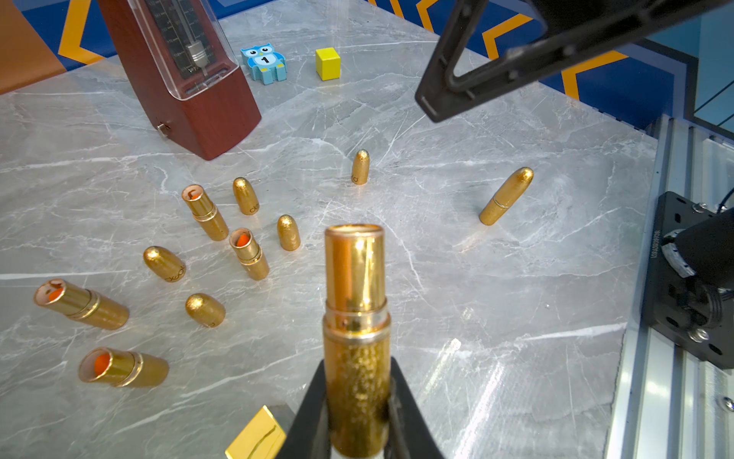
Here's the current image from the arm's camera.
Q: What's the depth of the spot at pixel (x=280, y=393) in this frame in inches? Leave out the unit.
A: 7.6
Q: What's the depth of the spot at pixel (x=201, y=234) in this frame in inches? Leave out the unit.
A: 9.9
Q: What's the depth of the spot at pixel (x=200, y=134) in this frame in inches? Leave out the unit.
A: 10.8
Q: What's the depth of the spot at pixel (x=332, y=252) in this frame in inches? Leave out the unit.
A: 2.5
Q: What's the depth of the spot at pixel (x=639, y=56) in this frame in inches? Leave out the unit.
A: 16.4
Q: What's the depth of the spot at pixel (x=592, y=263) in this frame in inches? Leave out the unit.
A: 10.8
